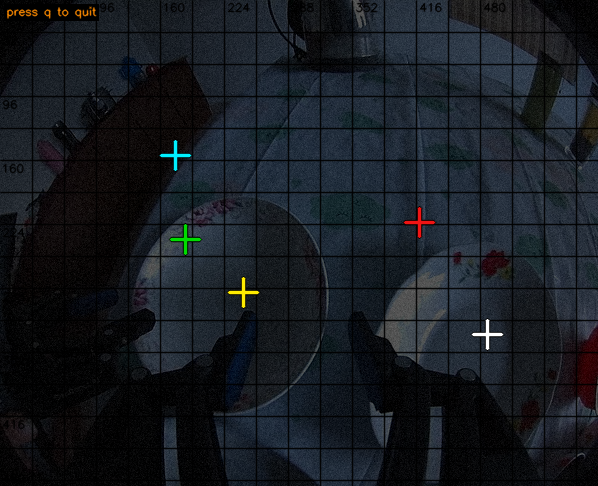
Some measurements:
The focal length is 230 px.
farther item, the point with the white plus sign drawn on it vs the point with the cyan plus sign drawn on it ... point with the cyan plus sign drawn on it
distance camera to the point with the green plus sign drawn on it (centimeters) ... 20
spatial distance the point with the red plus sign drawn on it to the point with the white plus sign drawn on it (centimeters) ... 11
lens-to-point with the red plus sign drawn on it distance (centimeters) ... 18
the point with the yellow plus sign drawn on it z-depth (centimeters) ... 18
